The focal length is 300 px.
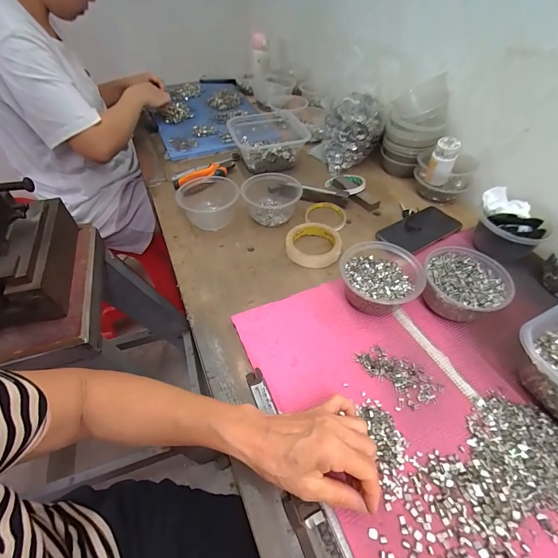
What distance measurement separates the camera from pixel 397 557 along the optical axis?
0.898 ft

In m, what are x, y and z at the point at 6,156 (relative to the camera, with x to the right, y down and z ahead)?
(-0.664, -0.298, 0.736)

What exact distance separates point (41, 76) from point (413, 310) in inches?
32.51

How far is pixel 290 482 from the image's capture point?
10.50 inches

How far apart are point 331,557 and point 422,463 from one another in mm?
130

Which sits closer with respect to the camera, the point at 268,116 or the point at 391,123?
the point at 391,123

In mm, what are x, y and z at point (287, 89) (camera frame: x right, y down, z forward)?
(28, -588, 938)

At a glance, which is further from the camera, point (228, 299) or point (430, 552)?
point (228, 299)

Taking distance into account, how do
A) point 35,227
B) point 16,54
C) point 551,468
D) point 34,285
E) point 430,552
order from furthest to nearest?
point 16,54 > point 35,227 > point 34,285 > point 551,468 > point 430,552

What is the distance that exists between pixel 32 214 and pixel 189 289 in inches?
12.80

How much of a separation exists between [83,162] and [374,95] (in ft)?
2.34

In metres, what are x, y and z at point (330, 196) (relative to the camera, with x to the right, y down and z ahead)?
(0.107, -0.171, 0.627)

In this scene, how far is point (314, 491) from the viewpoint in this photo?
268mm

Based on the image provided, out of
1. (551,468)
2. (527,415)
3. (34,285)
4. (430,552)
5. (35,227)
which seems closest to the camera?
(430,552)

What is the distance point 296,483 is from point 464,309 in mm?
300

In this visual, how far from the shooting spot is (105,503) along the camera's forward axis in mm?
434

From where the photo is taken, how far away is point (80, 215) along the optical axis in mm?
828

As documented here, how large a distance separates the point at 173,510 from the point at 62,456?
582 mm

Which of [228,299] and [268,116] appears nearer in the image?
[228,299]

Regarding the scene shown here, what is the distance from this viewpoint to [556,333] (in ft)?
1.29

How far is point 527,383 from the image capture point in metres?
0.36

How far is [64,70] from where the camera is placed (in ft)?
2.08

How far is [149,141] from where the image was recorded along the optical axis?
0.78 m
